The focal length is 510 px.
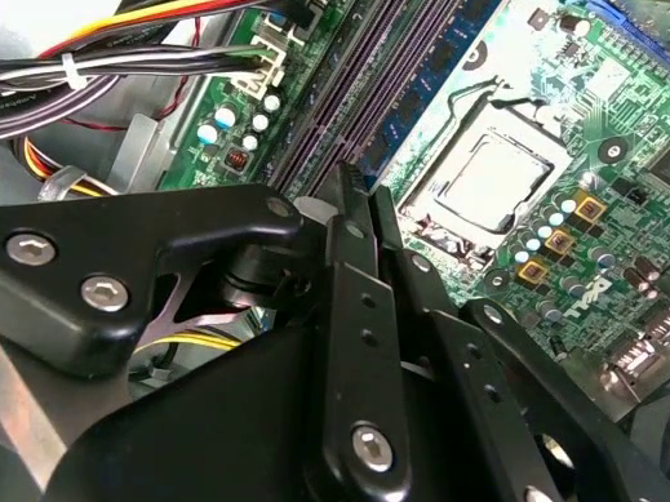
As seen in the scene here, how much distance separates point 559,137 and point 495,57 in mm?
43

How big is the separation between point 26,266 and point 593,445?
0.097 meters

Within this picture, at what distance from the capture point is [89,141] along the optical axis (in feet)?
0.706

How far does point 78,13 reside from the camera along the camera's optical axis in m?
0.192

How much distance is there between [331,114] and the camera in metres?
0.196

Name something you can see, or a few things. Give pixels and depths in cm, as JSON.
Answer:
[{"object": "CPU socket", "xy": [493, 180], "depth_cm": 21.2}]

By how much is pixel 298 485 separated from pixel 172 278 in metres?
0.047

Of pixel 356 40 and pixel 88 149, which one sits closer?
pixel 356 40

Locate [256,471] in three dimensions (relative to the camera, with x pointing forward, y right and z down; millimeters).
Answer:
(63, -10, 27)

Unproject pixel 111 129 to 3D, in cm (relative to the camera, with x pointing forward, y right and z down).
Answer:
(21.2, -9.5, -5.2)

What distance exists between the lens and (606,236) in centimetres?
23.5

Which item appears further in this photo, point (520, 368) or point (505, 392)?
point (520, 368)

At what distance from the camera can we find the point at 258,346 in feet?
0.270

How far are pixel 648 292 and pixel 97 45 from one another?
0.258 m

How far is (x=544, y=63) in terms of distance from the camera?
7.62 inches

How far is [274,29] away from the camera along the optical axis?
171 millimetres

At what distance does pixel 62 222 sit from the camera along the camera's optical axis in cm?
7.7

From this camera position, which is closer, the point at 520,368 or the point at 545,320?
the point at 520,368
